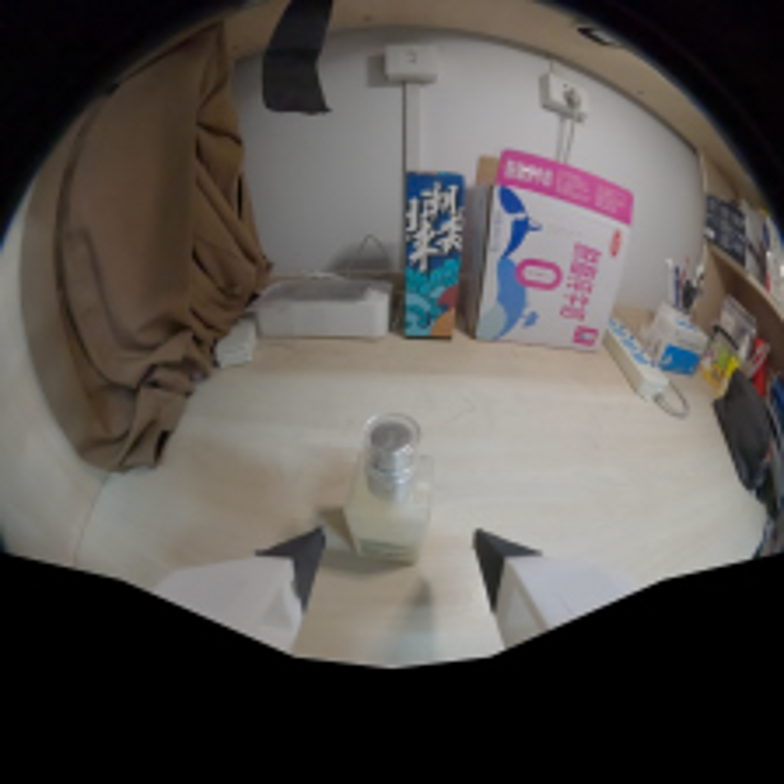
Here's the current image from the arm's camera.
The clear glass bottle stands 11 centimetres high.
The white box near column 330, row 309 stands 6 centimetres high.
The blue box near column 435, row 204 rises 22 centimetres from the work surface.
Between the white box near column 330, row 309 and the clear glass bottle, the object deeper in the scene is the white box.
